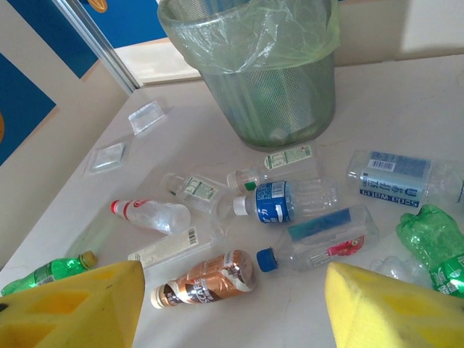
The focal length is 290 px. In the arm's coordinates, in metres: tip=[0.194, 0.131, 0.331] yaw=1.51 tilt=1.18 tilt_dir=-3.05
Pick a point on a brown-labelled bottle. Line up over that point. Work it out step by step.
Brown-labelled bottle: pixel (206, 282)
Going straight down, the gripper lands: below the image
Offset right in the image ≈ -0.138 m
Offset up in the image ≈ 0.097 m
Image right, in the arm's axes = (cos(yaw), sin(yaw)) = (cos(1.51), sin(1.51)) = (0.061, 0.998)
Image up, in the arm's axes = (-sin(yaw), cos(yaw)) = (-0.998, 0.061)
Move = offset right × image right + offset up × image up = -0.138 × (0.061, 0.998) + 0.097 × (-0.998, 0.061) = (-0.105, -0.132) m
New position = tip + move = (0.194, 0.131) + (-0.105, -0.132) = (0.089, -0.001) m
Length of the move = √((-0.105)² + (-0.132)²) = 0.169 m
Lined up before moving (within 0.02 m)? 0.169 ≥ 0.02, so no
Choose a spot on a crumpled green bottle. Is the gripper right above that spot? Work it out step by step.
Crumpled green bottle: pixel (436, 243)
Going straight down, the gripper lands: below the image
Offset right in the image ≈ 0.143 m
Offset up in the image ≈ 0.109 m
Image right, in the arm's axes = (cos(yaw), sin(yaw)) = (cos(1.51), sin(1.51)) = (0.061, 0.998)
Image up, in the arm's axes = (-sin(yaw), cos(yaw)) = (-0.998, 0.061)
Move = offset right × image right + offset up × image up = 0.143 × (0.061, 0.998) + 0.109 × (-0.998, 0.061) = (-0.100, 0.149) m
New position = tip + move = (0.194, 0.131) + (-0.100, 0.149) = (0.094, 0.280) m
Length of the move = √((-0.100)² + 0.149²) = 0.179 m
Lined up (within 0.02 m)? 0.179 ≥ 0.02, so no
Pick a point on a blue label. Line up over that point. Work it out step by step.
Blue label: pixel (286, 201)
Going straight down, the gripper lands: below the image
Offset right in the image ≈ -0.016 m
Offset up in the image ≈ 0.200 m
Image right, in the arm's axes = (cos(yaw), sin(yaw)) = (cos(1.51), sin(1.51)) = (0.061, 0.998)
Image up, in the arm's axes = (-sin(yaw), cos(yaw)) = (-0.998, 0.061)
Move = offset right × image right + offset up × image up = -0.016 × (0.061, 0.998) + 0.200 × (-0.998, 0.061) = (-0.201, -0.004) m
New position = tip + move = (0.194, 0.131) + (-0.201, -0.004) = (-0.007, 0.127) m
Length of the move = √((-0.201)² + (-0.004)²) = 0.201 m
Lined up before moving (within 0.02 m)? 0.201 ≥ 0.02, so no
